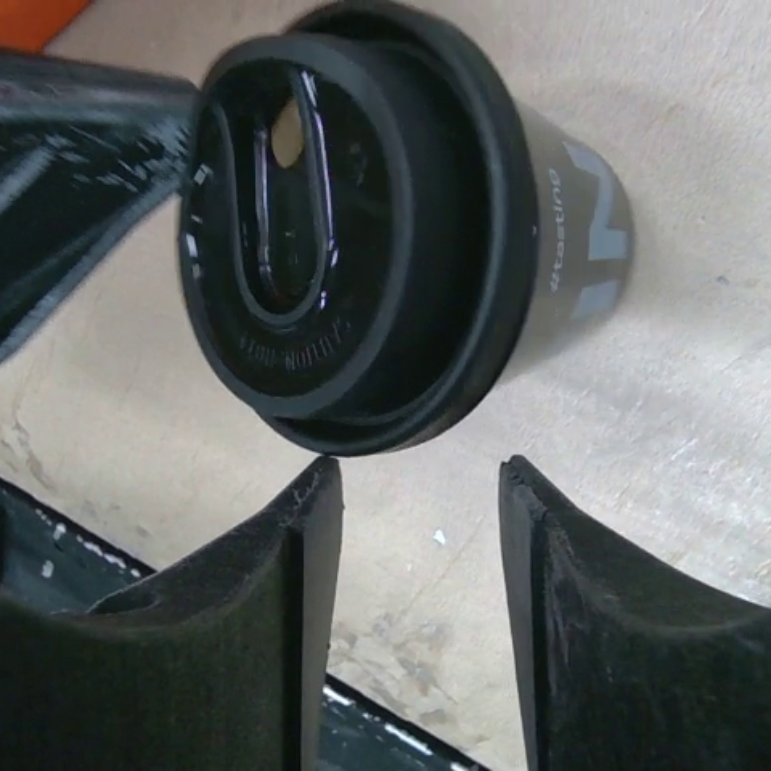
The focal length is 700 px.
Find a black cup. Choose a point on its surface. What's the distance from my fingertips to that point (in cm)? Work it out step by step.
Where the fingertips would meet: pixel (419, 468), depth ≈ 15.0 cm
Black cup: pixel (407, 224), depth ≈ 11.0 cm
Forward = object depth - fingertip depth = 11.0 - 15.0 = -4.0 cm
Right of the fingertips ≈ -0.2 cm
Down from the fingertips ≈ -4.2 cm
Distance = √(forward² + right² + down²) = √((-4.0)² + (-0.2)² + (-4.2)²) = 5.8 cm
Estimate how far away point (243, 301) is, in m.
0.139
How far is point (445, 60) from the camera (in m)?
0.117
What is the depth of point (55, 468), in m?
0.360
